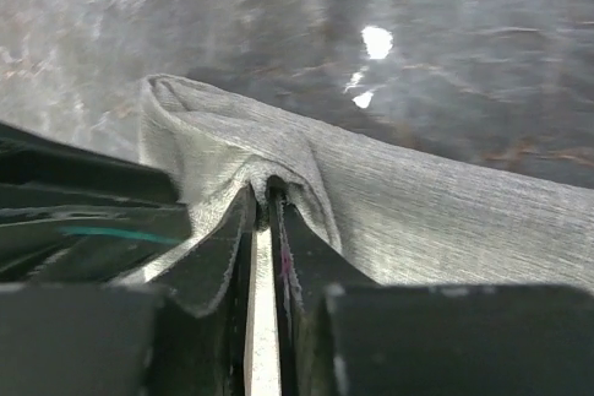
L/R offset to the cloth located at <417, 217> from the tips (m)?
0.049 right
